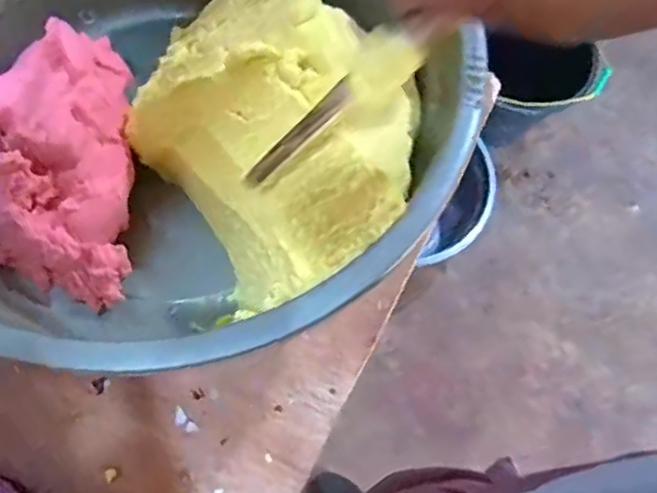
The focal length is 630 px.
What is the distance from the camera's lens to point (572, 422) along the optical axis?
4.327 feet

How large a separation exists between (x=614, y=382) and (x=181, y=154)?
1.29 m

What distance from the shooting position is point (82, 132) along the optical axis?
45.1 centimetres

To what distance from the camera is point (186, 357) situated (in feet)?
1.05

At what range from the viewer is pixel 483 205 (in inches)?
53.58

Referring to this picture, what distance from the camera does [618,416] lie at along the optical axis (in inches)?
52.55

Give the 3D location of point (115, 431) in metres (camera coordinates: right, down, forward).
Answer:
(-0.159, 0.138, 0.453)

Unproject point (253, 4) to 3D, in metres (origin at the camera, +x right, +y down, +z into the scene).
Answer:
(-0.057, -0.179, 0.465)

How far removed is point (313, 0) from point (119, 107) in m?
0.18

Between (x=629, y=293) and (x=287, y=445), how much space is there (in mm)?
1281

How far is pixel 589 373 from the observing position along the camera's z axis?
145.5 cm

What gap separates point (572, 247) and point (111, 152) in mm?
1304

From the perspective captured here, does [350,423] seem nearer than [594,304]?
Yes

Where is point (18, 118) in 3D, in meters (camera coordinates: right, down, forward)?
(-0.226, -0.094, 0.439)

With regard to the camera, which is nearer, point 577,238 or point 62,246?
point 62,246

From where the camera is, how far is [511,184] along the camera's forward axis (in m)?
1.56

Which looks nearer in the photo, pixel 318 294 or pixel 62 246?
pixel 318 294

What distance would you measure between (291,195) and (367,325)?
14.1 cm

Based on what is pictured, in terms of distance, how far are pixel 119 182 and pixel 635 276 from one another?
4.507 ft

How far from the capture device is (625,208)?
1552 millimetres

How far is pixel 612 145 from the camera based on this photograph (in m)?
1.57

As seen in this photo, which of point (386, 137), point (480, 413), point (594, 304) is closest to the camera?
point (386, 137)

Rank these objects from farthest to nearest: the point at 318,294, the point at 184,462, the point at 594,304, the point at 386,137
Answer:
the point at 594,304 > the point at 184,462 > the point at 386,137 > the point at 318,294
